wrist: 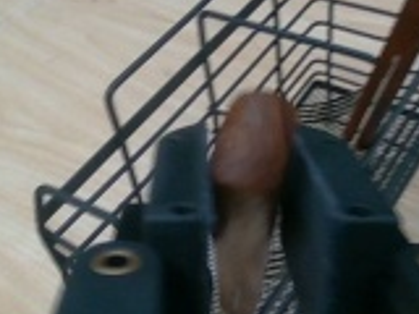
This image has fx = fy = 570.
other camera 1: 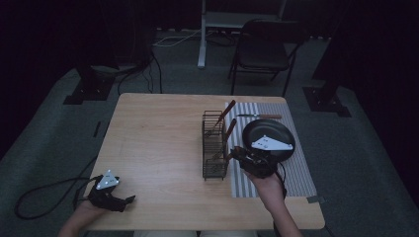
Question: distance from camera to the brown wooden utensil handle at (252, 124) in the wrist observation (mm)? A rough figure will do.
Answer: 96

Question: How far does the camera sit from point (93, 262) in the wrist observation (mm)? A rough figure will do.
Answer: 70

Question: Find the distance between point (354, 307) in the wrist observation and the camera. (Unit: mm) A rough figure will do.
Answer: 79

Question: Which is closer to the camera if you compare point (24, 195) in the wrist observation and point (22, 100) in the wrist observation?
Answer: point (24, 195) in the wrist observation

